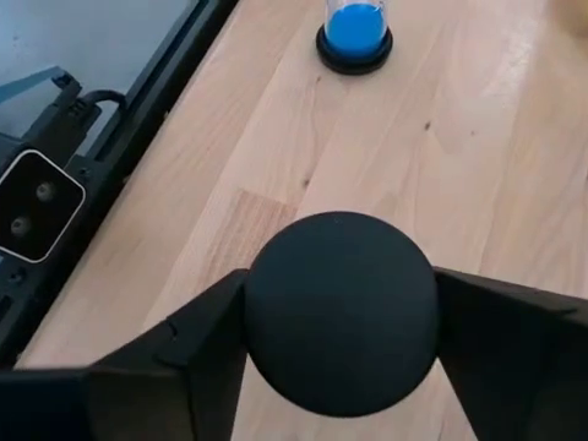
[request] Of the blue-sand hourglass at pixel (355, 36) and the black disc at pixel (342, 311), which sits deeper in the scene?
[reply] That's the blue-sand hourglass.
[request] What's the actual width across the black disc at pixel (342, 311)? Roughly is fine.
[reply] Around 4 centimetres, I'd say.
